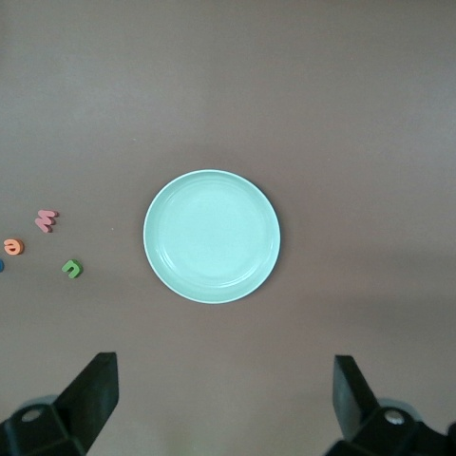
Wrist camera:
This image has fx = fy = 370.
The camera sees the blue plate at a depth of 549 mm.
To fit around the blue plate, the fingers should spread 198 mm.
